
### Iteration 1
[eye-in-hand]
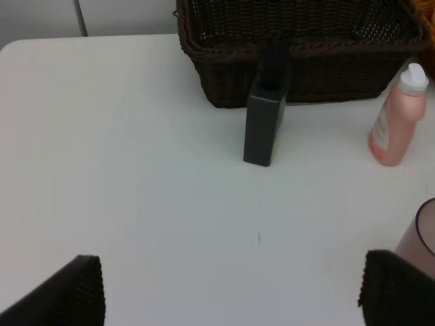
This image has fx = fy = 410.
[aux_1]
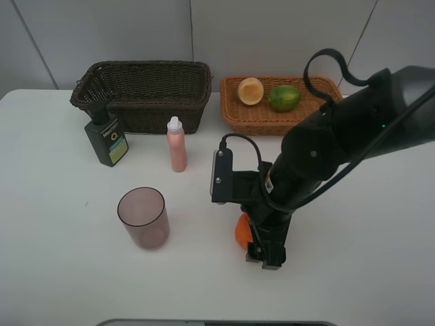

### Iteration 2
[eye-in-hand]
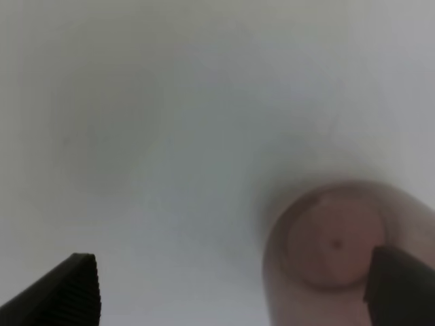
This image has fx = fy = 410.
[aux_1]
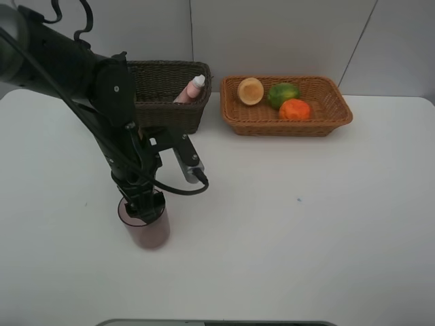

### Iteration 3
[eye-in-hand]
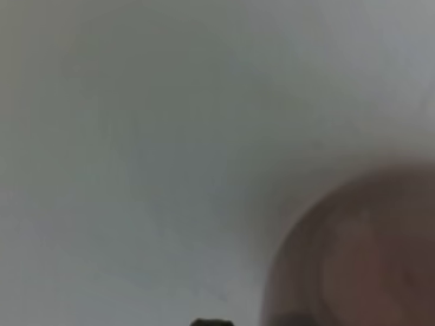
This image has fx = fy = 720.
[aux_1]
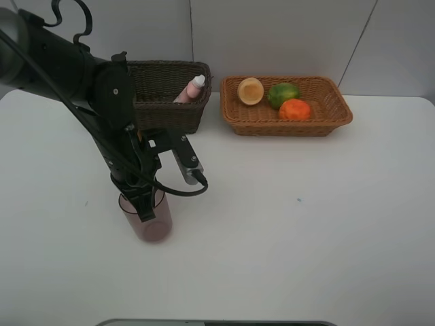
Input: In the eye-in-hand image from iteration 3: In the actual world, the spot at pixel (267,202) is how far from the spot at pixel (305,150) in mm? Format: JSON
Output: {"answer_mm": 13}
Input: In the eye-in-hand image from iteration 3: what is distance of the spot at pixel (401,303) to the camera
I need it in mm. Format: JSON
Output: {"answer_mm": 154}
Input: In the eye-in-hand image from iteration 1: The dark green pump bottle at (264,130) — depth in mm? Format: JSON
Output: {"answer_mm": 436}
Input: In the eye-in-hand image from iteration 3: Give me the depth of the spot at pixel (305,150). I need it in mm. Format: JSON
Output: {"answer_mm": 141}
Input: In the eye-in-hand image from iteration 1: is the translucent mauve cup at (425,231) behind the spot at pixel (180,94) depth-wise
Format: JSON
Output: {"answer": false}
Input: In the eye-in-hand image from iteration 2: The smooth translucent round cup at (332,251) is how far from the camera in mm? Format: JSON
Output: {"answer_mm": 156}
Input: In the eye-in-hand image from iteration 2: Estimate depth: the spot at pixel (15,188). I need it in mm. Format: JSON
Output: {"answer_mm": 140}
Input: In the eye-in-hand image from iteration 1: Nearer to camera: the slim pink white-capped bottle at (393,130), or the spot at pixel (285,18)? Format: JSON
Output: {"answer": "slim pink white-capped bottle at (393,130)"}
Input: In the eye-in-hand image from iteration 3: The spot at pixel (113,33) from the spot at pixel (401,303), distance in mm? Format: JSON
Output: {"answer_mm": 82}
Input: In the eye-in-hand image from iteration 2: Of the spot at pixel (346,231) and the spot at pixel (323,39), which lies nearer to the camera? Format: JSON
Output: {"answer": "spot at pixel (323,39)"}
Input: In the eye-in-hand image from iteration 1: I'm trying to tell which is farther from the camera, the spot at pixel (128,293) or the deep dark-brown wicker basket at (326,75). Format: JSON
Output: {"answer": "deep dark-brown wicker basket at (326,75)"}
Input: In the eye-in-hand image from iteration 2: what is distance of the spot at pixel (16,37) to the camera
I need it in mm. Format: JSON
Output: {"answer_mm": 126}
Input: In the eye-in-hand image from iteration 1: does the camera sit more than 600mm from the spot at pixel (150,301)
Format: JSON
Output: {"answer": false}
